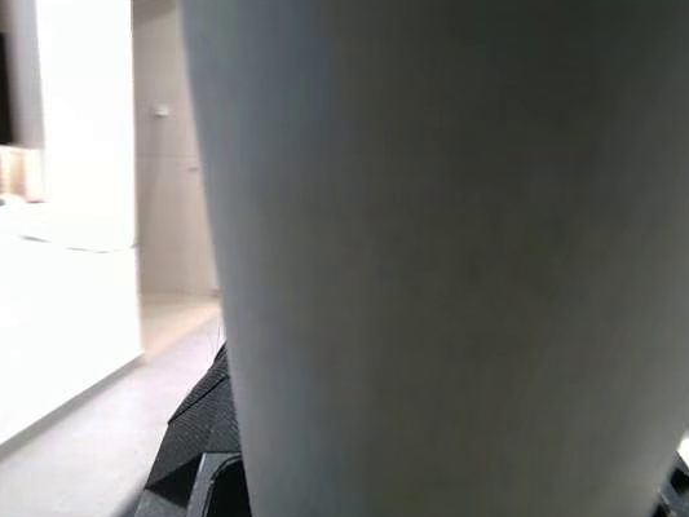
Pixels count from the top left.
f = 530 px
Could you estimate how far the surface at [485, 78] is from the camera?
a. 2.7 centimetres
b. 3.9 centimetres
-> b
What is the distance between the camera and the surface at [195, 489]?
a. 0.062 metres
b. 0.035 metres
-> a
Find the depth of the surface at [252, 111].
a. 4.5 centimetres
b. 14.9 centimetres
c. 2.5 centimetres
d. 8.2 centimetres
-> a
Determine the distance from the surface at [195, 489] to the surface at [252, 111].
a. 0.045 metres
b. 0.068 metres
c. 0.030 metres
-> a
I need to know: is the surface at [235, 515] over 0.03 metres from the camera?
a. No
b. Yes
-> b
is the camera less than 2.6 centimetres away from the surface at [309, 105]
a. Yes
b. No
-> b
